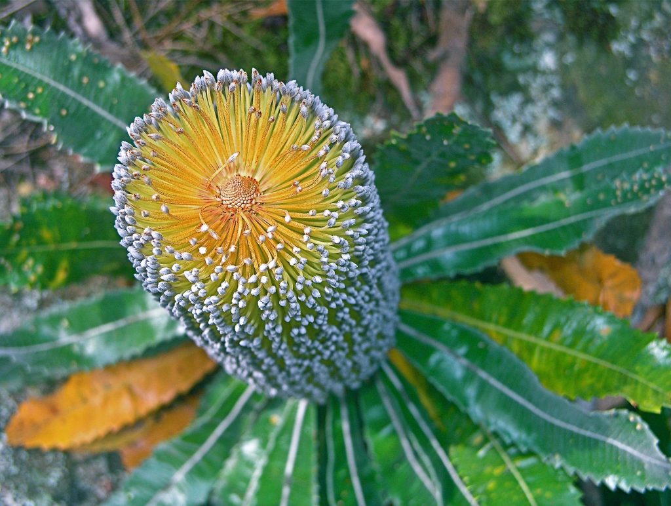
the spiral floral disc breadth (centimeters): 7.9
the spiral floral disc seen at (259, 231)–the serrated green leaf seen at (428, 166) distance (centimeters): 9.8
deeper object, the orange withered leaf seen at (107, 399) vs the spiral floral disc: orange withered leaf
